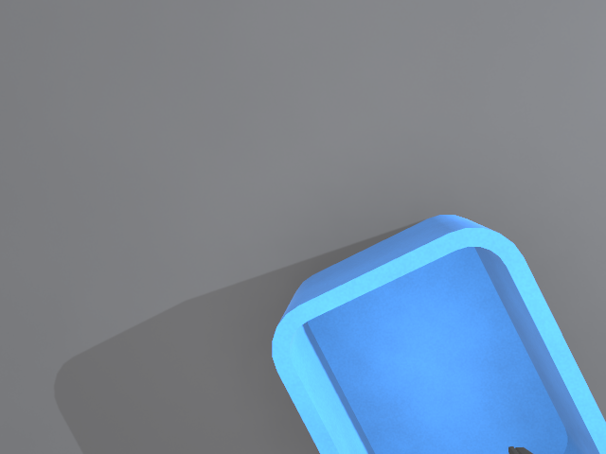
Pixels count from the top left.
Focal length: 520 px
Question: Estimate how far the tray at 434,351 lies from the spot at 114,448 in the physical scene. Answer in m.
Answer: It comes to 0.127 m.

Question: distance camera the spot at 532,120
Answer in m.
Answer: Around 0.173 m.

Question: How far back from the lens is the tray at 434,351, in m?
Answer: About 0.182 m from the camera.

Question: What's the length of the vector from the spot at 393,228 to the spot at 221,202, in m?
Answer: ~0.061 m

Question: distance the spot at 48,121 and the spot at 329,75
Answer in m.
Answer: 0.103 m or so.

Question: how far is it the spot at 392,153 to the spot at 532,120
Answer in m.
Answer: That's roughly 0.047 m.

